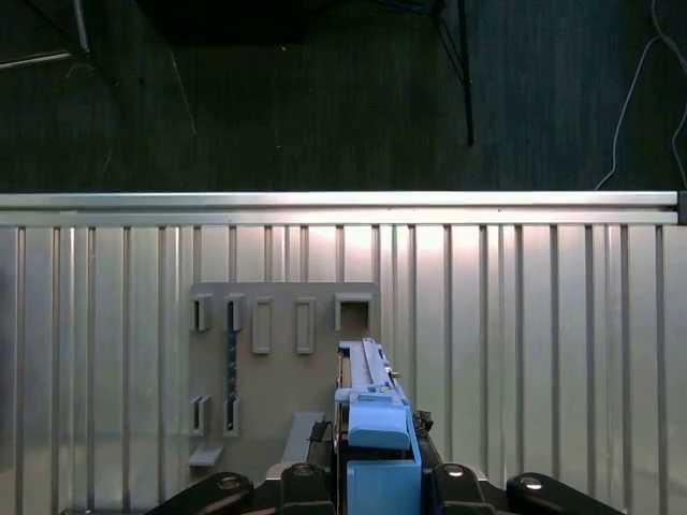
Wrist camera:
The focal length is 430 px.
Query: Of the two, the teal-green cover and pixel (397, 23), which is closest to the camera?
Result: No teal-green cover visible.
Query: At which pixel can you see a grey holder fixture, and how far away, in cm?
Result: (281, 354), 45.7 centimetres
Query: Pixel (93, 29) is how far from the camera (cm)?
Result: 129.7 centimetres.
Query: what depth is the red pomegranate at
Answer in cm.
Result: Not in view.
